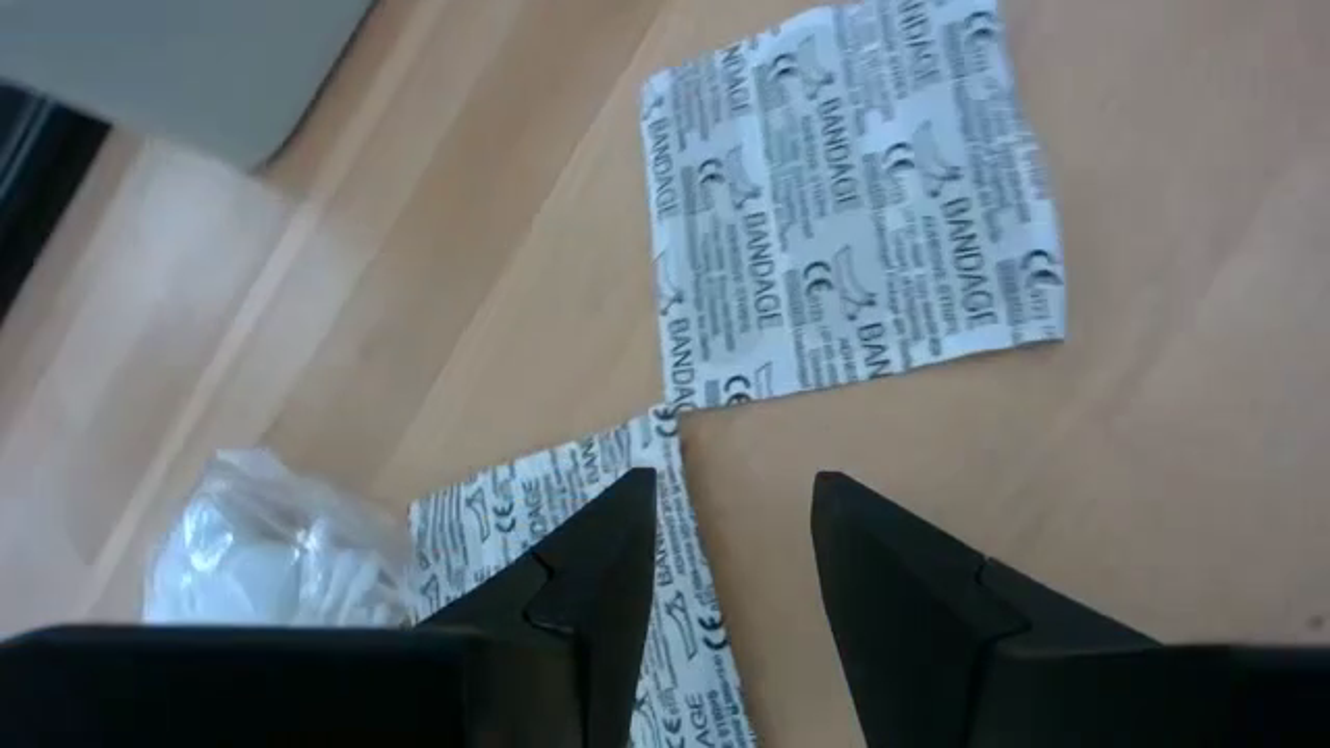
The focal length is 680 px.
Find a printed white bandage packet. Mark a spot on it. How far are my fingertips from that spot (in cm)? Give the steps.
Where the fingertips would meet: at (733, 498), depth ≈ 11.0 cm
Printed white bandage packet: at (857, 248), depth ≈ 14.4 cm
Forward = object depth − fingertip depth = 14.4 − 11.0 = 3.4 cm
Right of the fingertips ≈ 3.0 cm
Down from the fingertips ≈ -4.7 cm
Straight-line distance = √(forward² + right² + down²) = √(3.4² + 3.0² + (-4.7)²) = 6.5 cm
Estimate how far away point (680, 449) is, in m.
0.150
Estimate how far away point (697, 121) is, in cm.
16.7
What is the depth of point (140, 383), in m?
0.244
